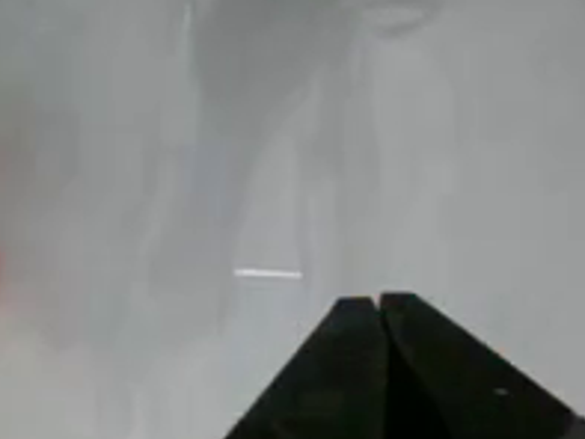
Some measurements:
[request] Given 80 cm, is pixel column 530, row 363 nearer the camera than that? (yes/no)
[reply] Yes
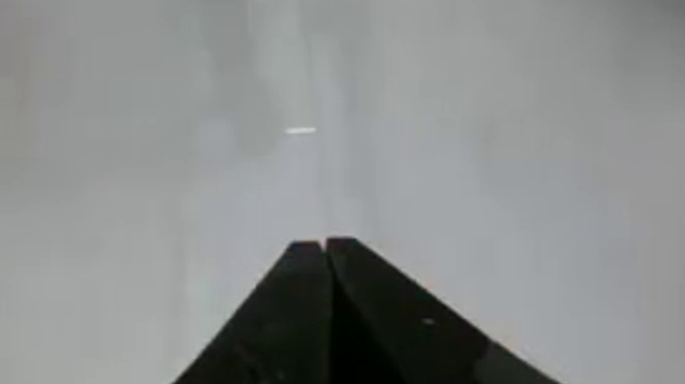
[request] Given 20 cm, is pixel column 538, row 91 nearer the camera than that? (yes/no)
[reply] No
